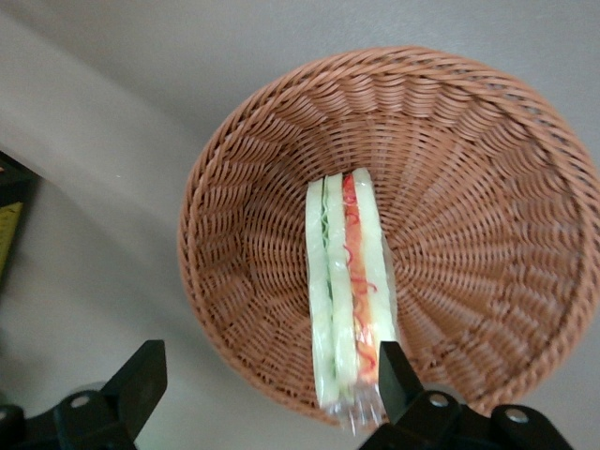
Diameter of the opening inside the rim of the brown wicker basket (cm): 27.0
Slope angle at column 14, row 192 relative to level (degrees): 89
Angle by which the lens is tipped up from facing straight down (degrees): 21
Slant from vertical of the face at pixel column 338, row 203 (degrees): 44
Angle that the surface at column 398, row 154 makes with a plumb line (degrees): 83
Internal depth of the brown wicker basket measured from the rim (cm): 4.0
